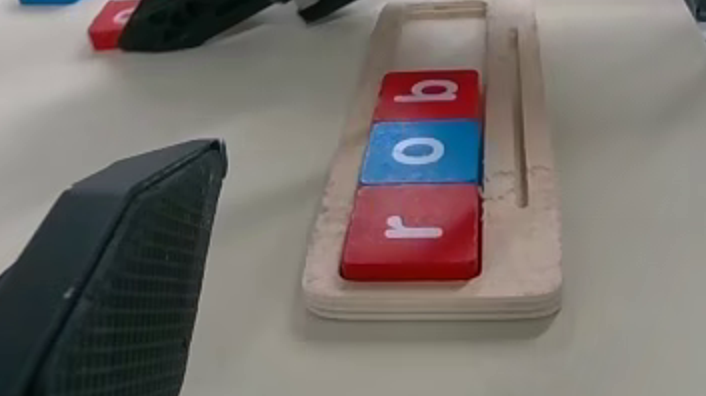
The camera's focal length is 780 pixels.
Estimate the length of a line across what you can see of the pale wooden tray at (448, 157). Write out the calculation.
Real span ≈ 6.0 cm
Edges: (335, 157), (553, 157)
Span in pixels = 553 - 335 = 218 px
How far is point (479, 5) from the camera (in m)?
0.30
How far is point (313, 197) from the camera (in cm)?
21.6
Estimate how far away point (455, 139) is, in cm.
21.7
